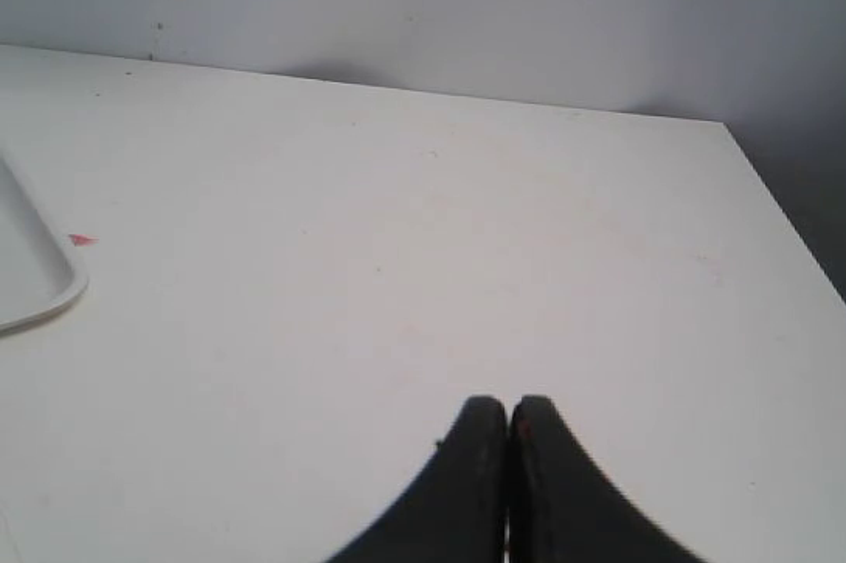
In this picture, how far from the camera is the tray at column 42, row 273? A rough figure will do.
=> 41 cm.
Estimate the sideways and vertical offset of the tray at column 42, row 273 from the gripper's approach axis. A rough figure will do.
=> Left: 24 cm, down: 7 cm.
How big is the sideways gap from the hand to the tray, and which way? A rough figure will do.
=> Left: 24 cm.
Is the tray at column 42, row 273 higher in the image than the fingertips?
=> Yes.
